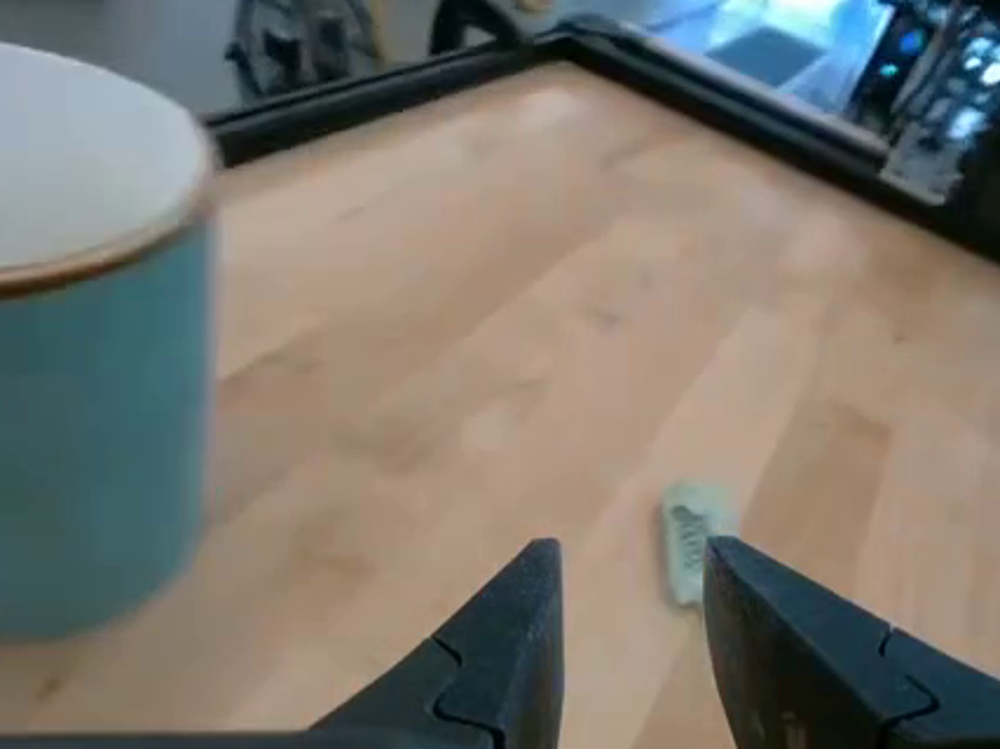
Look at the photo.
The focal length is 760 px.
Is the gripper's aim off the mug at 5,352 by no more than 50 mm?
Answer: No
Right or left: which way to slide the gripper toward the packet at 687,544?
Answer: Right, as far as I can tell.
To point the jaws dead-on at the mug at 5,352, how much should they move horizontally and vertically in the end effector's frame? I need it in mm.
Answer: The in-plane displacement from the gripper axis to the mug at 5,352 amounts to 106 mm left and 23 mm up.
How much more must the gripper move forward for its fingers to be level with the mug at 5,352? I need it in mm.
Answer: Close to 30 mm.
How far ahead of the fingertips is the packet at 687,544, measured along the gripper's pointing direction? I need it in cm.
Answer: 14.9 cm forward.
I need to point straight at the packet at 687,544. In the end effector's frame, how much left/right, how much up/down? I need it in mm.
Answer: Move the gripper 36 mm right and 78 mm down.
